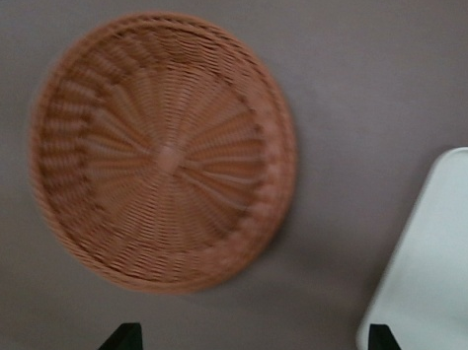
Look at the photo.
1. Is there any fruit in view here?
No, there is no fruit in view.
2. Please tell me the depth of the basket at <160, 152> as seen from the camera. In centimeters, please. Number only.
43.9
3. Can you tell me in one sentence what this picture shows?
A round brown wicker basket sits on a plain grey surface, with part of a pale, round-cornered object at the right and dark gripper tips at the bottom edge.
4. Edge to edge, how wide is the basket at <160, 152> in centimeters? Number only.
29.2
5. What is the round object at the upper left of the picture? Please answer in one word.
Basket
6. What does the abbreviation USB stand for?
Universal Serial Bus
